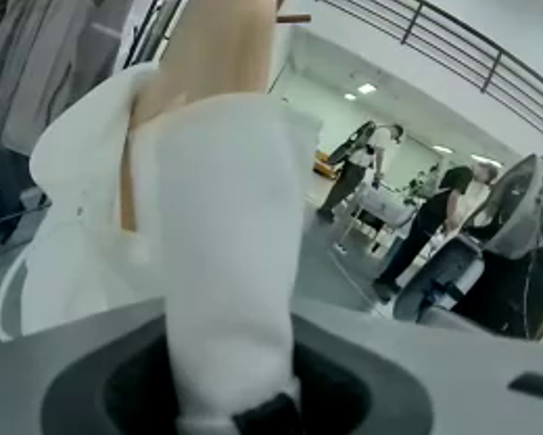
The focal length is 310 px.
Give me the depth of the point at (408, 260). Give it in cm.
Approximately 327.4 centimeters.

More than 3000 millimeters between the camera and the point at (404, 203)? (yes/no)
yes

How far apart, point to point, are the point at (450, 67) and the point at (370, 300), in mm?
It comes to 3643 millimeters.

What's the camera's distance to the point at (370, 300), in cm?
Roughly 321.6 centimeters.

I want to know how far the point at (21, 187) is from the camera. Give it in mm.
1192 millimeters, roughly.

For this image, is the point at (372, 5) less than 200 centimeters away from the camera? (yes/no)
no

